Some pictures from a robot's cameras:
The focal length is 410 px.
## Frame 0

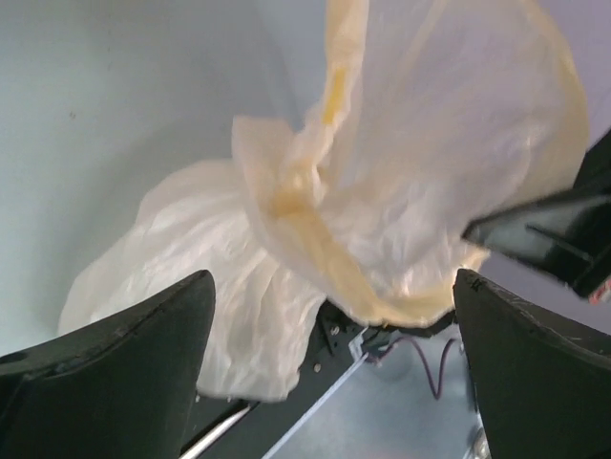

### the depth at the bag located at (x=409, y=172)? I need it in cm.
about 24.9 cm

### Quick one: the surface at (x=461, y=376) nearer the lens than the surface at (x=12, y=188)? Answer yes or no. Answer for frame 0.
no

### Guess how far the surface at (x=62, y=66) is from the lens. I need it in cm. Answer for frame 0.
about 35.5 cm

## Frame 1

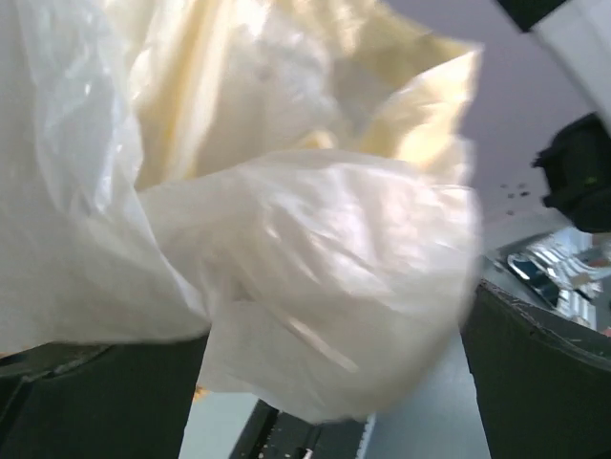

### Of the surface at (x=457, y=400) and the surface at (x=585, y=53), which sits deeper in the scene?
the surface at (x=457, y=400)

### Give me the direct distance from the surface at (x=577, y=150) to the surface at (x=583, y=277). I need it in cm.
about 66.5 cm

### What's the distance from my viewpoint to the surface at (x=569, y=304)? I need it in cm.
about 87.6 cm

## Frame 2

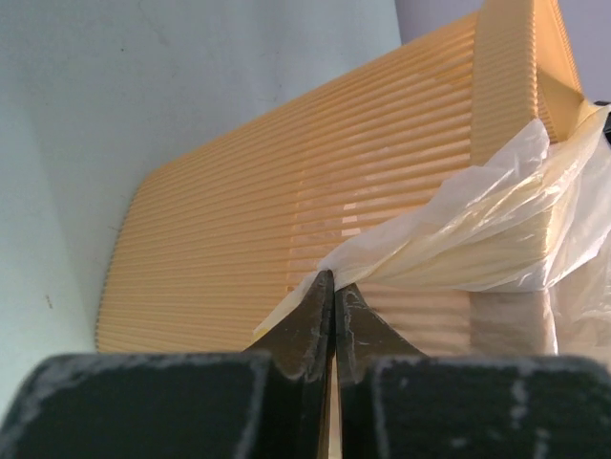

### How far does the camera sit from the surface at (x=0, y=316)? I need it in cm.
about 26.5 cm

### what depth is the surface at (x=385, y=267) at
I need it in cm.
about 13.1 cm

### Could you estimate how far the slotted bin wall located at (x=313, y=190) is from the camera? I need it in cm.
about 18.8 cm

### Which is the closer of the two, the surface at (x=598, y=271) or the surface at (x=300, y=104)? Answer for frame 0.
the surface at (x=598, y=271)

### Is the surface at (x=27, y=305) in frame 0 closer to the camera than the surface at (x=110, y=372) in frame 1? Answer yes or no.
no

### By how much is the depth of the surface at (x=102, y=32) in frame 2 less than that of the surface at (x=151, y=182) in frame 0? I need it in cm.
7.4 cm

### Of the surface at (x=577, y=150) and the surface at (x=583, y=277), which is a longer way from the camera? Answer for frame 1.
the surface at (x=583, y=277)

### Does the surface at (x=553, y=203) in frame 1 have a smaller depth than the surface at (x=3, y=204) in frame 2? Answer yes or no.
no

